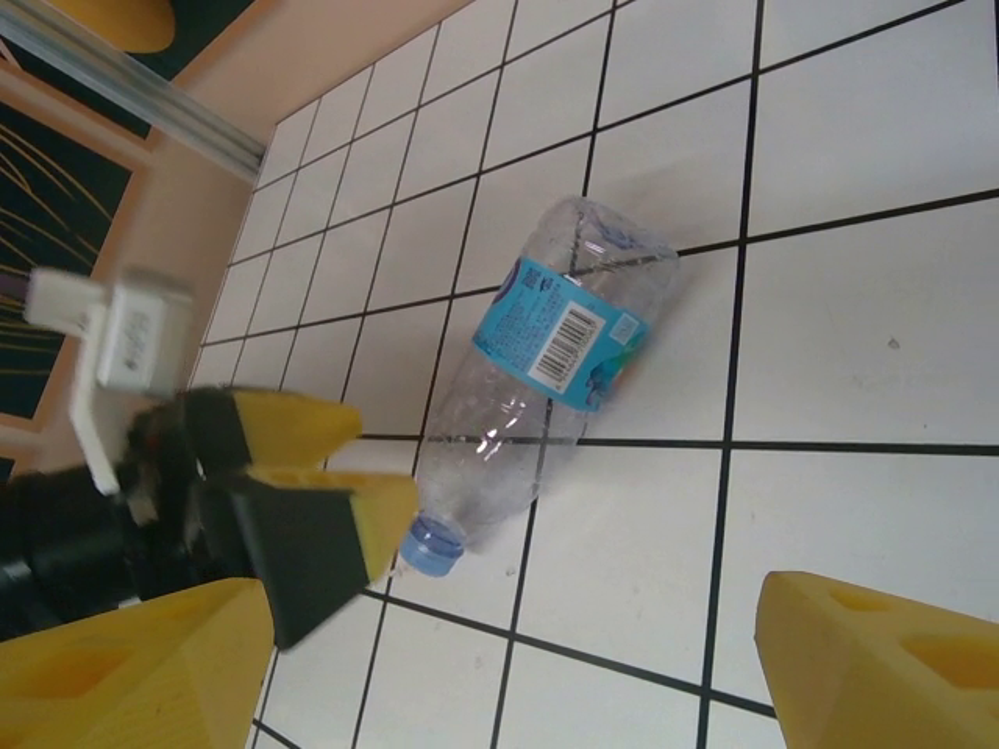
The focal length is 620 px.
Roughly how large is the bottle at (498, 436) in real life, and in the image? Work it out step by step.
Real size ≈ 19.5 cm
Edge pixels: (419, 570), (627, 220)
Size in the image = √((627 − 419)² + (570 − 220)²) = 407 px
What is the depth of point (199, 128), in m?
0.768
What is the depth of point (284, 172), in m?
0.700
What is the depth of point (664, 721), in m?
0.247
